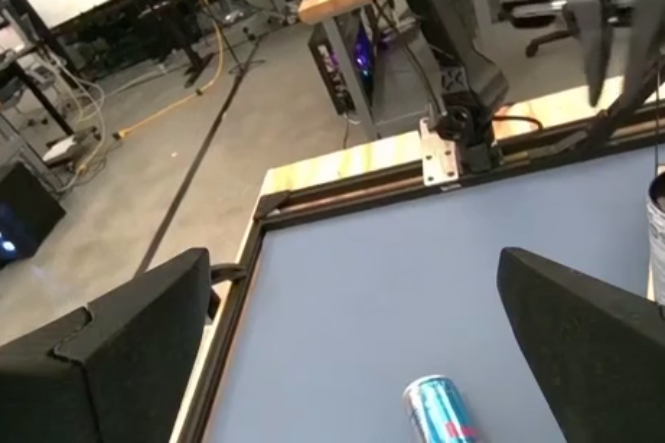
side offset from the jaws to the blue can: right 3.9 inches
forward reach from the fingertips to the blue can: 8.3 inches
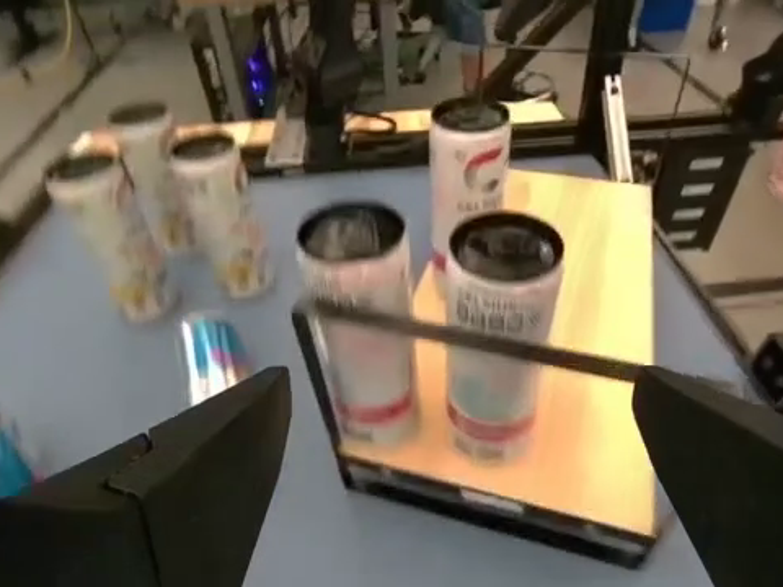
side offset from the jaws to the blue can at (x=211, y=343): left 6.7 inches
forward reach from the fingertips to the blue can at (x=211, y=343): 10.9 inches
